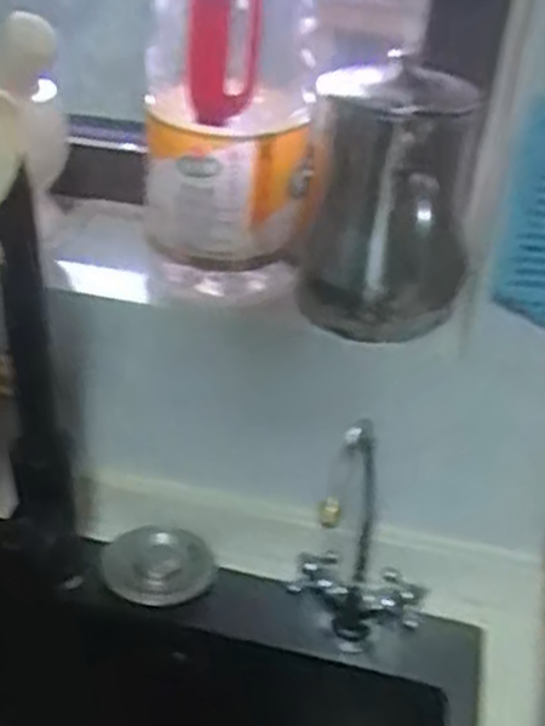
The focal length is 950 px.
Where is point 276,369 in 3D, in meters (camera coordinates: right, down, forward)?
(0.003, 0.004, 0.676)

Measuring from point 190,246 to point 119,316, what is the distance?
77 millimetres

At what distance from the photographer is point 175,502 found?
725 mm

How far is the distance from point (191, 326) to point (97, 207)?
0.14 meters

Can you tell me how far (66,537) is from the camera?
2.152ft

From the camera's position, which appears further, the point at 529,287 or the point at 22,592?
the point at 22,592

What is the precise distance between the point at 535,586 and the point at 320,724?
187mm

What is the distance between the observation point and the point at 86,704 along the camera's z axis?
730mm

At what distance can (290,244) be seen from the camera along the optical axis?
64.4 centimetres

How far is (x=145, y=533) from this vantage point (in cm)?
72.3

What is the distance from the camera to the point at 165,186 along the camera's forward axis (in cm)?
64.1

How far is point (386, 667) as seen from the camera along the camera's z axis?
653 mm

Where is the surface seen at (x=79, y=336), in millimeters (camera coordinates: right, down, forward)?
(-142, -19, 692)

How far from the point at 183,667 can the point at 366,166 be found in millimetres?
377

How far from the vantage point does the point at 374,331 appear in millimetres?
648

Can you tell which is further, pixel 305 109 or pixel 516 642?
pixel 516 642

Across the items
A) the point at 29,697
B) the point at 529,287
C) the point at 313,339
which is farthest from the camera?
the point at 29,697

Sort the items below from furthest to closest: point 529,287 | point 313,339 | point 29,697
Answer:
1. point 29,697
2. point 313,339
3. point 529,287

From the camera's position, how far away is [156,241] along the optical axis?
68.4cm

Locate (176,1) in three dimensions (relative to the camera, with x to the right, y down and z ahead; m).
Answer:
(-0.061, -0.225, 0.606)

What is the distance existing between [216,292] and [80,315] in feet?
0.33

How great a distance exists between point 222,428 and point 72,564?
0.481ft

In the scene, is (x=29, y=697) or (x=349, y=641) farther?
(x=29, y=697)
